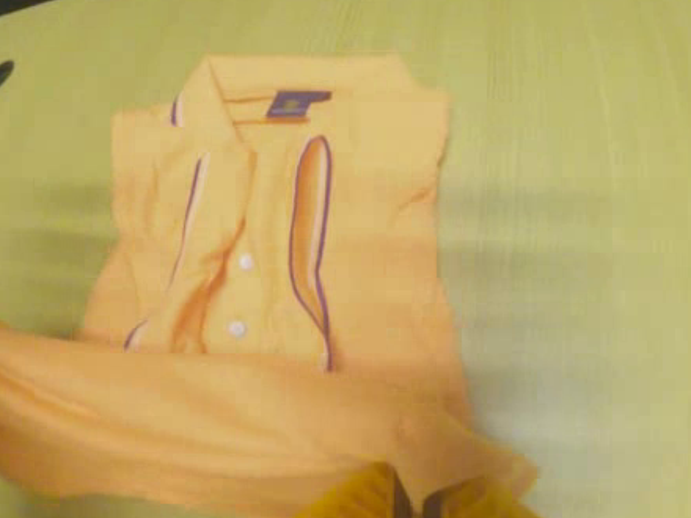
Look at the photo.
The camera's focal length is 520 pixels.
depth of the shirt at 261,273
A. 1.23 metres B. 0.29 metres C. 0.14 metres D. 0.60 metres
B. 0.29 metres
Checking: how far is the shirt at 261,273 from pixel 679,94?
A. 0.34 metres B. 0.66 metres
A. 0.34 metres
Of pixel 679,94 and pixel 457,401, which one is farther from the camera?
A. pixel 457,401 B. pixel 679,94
B. pixel 679,94
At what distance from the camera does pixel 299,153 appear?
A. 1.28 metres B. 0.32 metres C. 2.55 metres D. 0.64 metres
B. 0.32 metres
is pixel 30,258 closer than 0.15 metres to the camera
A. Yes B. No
B. No
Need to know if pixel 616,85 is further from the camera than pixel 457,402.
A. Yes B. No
A. Yes
